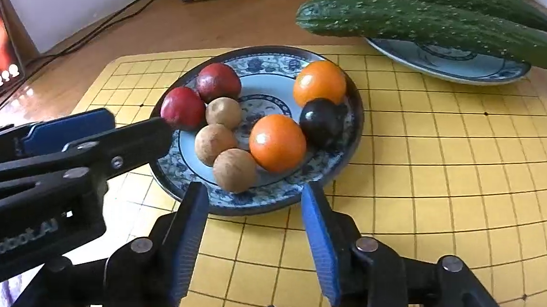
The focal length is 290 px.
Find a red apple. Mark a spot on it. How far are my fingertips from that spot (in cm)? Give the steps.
Where the fingertips would meet: pixel (259, 194), depth ~ 12.9 cm
Red apple: pixel (217, 79), depth ~ 19.9 cm
Forward = object depth - fingertip depth = 19.9 - 12.9 = 7.0 cm
Right of the fingertips ~ -2.8 cm
Down from the fingertips ~ -6.0 cm
Straight-line distance = sqrt(forward**2 + right**2 + down**2) = sqrt(7.0**2 + (-2.8)**2 + (-6.0)**2) = 9.6 cm
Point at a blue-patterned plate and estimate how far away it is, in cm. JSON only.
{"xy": [268, 70], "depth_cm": 23.6}
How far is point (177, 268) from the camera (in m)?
0.070
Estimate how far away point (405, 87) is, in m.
0.203
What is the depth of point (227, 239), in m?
0.150
